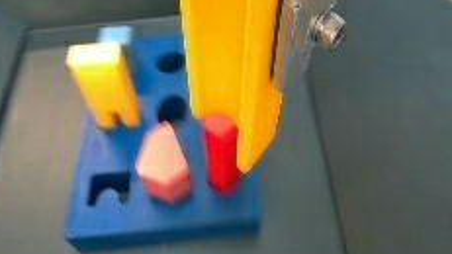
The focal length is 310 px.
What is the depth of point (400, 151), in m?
0.36
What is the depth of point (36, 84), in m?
0.50
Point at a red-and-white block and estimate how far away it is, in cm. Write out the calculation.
Position in the image: (163, 169)
Endpoints: (139, 174), (182, 157)
Span in pixels = √((182 − 139)² + (174 − 157)²) = 46 px
Actual span ≈ 4.8 cm
Depth = focal length × actual span / span in pixels = 310 × 4.8 / 46 = 32.3 cm
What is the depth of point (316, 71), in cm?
49.0
